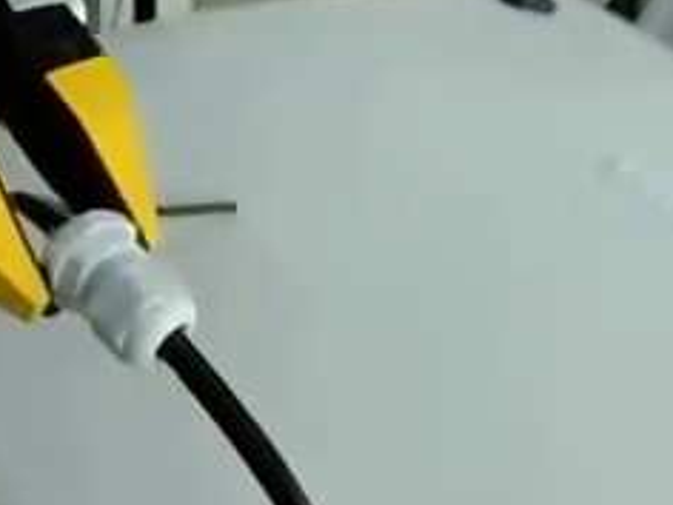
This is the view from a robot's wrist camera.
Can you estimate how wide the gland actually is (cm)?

1.9 centimeters

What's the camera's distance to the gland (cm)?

11.2 centimeters

